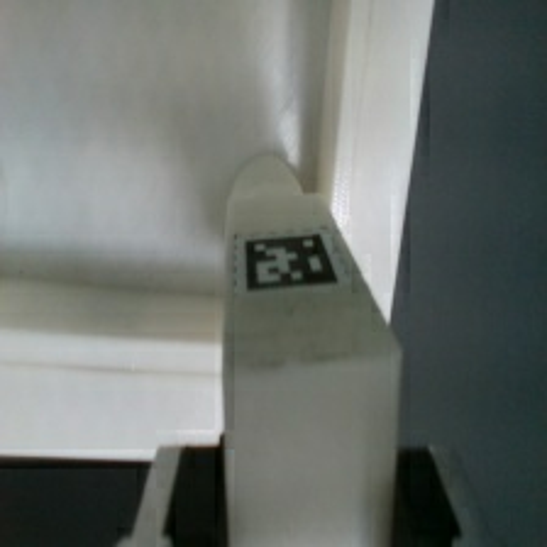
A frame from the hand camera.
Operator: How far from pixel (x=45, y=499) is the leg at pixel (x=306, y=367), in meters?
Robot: 0.163 meters.
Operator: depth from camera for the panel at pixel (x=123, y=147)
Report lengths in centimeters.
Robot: 14.4 centimeters.
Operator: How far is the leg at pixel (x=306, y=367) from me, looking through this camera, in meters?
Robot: 0.060 meters.
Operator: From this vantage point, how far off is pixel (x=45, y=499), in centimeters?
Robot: 17.2 centimeters.
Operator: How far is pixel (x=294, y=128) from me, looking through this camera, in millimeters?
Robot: 151 millimeters.
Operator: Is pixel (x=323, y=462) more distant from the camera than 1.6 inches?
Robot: Yes.
